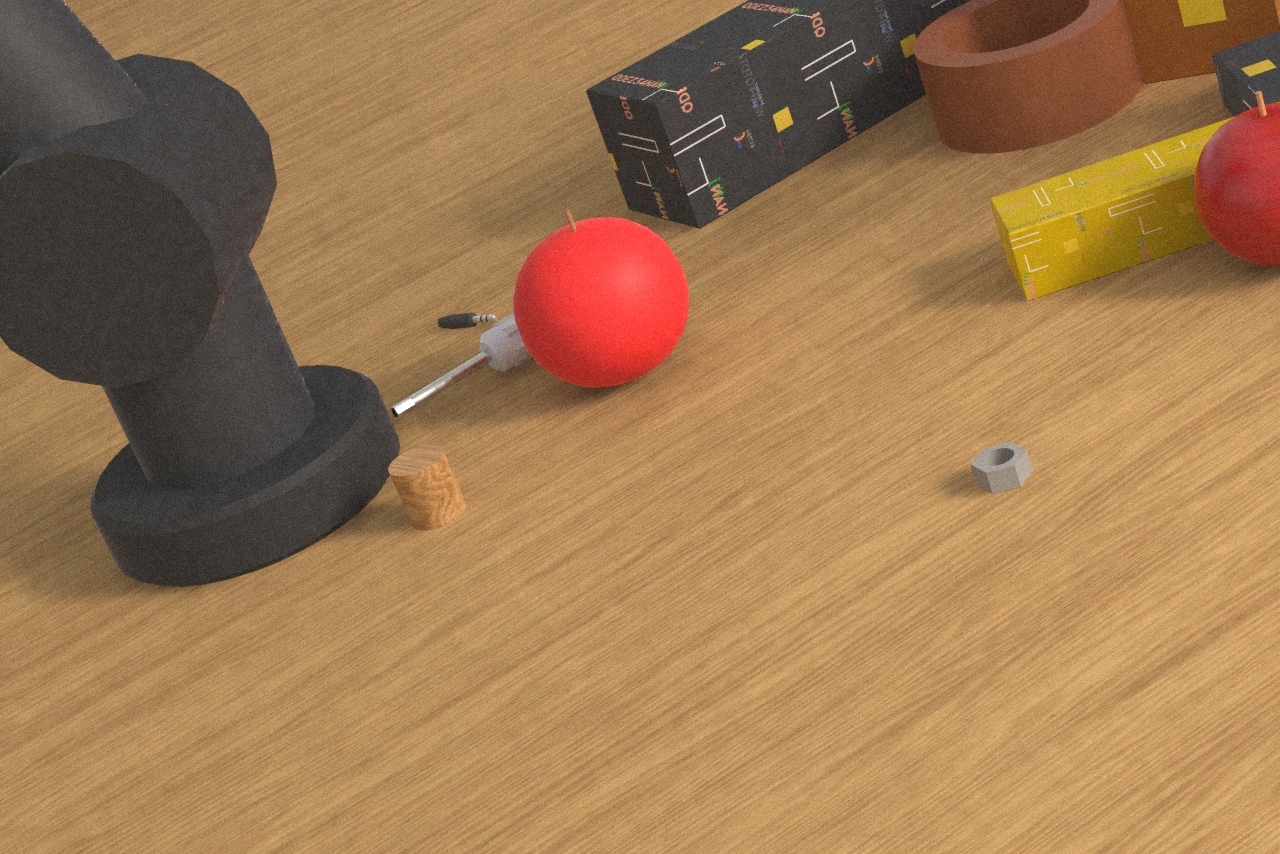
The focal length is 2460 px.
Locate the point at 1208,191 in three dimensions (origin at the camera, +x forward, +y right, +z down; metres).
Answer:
(1.010, 0.234, -0.097)

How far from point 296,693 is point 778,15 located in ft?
1.632

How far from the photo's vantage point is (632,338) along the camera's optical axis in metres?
1.100

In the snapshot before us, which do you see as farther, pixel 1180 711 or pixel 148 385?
pixel 148 385

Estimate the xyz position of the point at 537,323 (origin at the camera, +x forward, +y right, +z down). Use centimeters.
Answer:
(110.7, -4.6, -4.7)

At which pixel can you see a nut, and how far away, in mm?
[1001, 467], 939 mm

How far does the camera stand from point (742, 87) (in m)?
1.267

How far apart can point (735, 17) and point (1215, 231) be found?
0.383 meters

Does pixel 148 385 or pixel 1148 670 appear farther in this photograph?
pixel 148 385

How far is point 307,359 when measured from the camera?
4.244 ft

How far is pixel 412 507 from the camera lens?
107.1 cm

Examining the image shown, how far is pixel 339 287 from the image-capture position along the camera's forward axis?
4.499 feet

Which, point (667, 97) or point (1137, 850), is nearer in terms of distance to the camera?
point (1137, 850)

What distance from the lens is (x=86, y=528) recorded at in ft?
3.927

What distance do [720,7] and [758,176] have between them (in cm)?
33.4

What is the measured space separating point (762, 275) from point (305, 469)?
251 millimetres

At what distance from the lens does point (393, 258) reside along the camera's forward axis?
4.538 feet

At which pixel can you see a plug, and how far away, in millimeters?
(464, 320), 1255 millimeters

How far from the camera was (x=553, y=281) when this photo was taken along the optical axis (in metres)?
1.101
